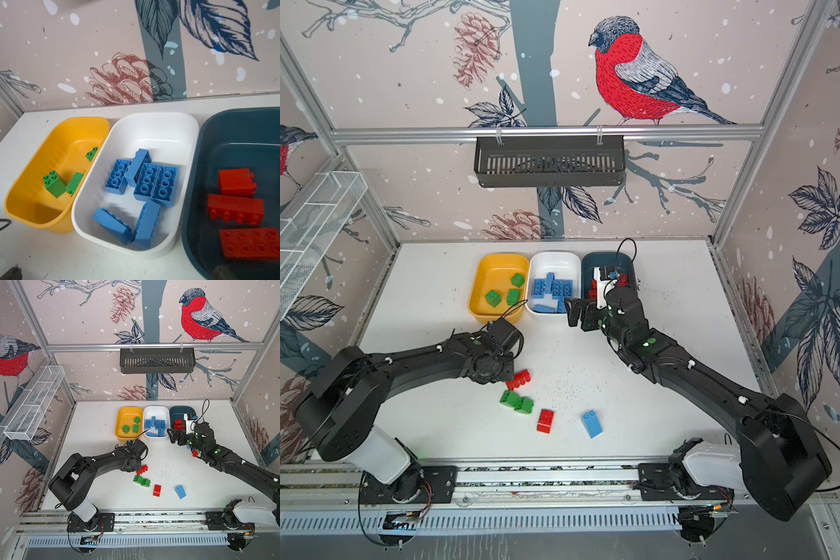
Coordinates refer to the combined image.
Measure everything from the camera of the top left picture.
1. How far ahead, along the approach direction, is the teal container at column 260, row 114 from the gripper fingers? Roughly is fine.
About 9 in.
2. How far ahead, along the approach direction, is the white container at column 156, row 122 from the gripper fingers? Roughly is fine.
About 12 in.
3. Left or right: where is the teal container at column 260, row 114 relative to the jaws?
The answer is right.
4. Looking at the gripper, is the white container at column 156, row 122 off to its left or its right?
From what I can see, right.
